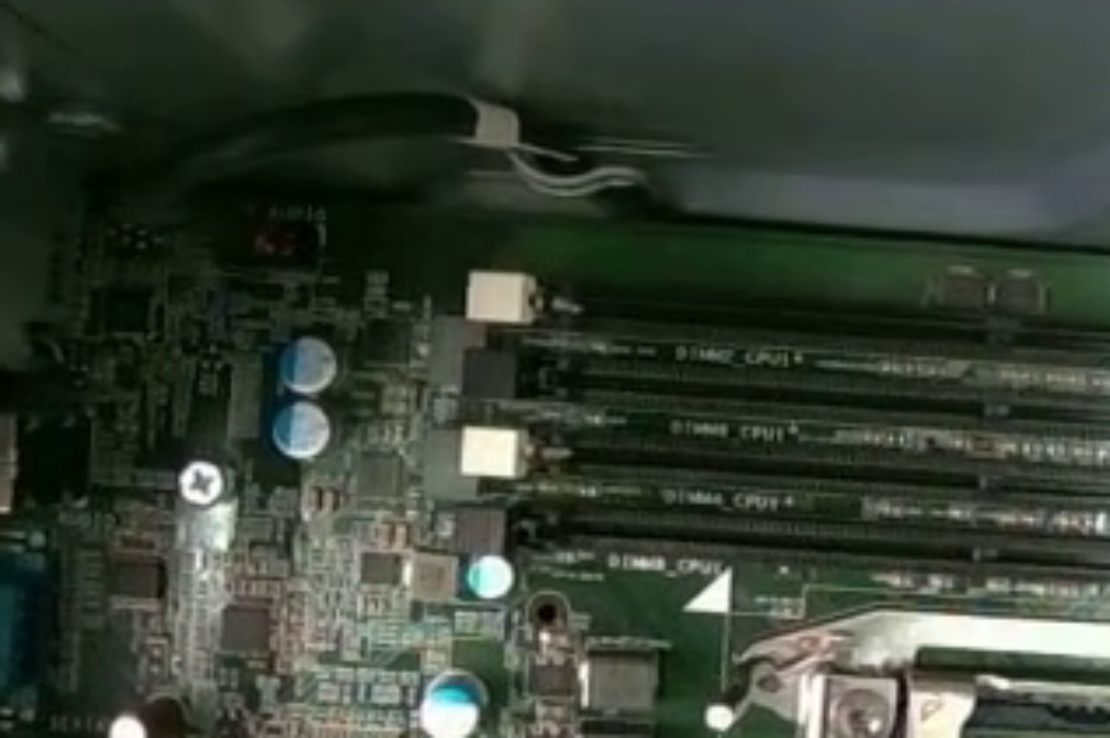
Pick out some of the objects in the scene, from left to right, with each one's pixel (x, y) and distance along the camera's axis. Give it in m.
- black cable: [229, 159]; 0.136 m
- blue silver capacitor: [299, 428]; 0.189 m
- blue silver capacitor: [306, 365]; 0.189 m
- blue silver capacitor: [488, 575]; 0.190 m

